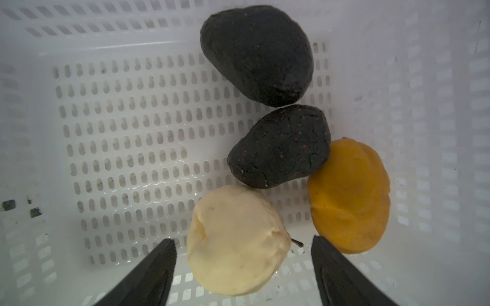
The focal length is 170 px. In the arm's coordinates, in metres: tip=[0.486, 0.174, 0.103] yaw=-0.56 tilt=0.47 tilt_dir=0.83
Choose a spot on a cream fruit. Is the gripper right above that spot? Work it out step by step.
Cream fruit: pixel (236, 246)
Spot straight below the gripper: (238, 235)
Error right in the picture ≈ -0.002 m
Error up in the picture ≈ -0.007 m
Picture right, in the arm's axes = (cos(yaw), sin(yaw)) = (cos(-0.56), sin(-0.56)) = (0.847, -0.531)
Picture up, in the arm's axes = (-sin(yaw), cos(yaw)) = (0.531, 0.847)
Move = error right × picture right + error up × picture up = -0.002 × (0.847, -0.531) + (-0.007) × (0.531, 0.847) = (-0.005, -0.005) m
Goal = tip + move = (0.486, 0.174) + (-0.005, -0.005) = (0.481, 0.169) m
Length of the move = √((-0.005)² + (-0.005)²) = 0.007 m
Lined up (within 0.02 m)? 0.007 < 0.02, so yes
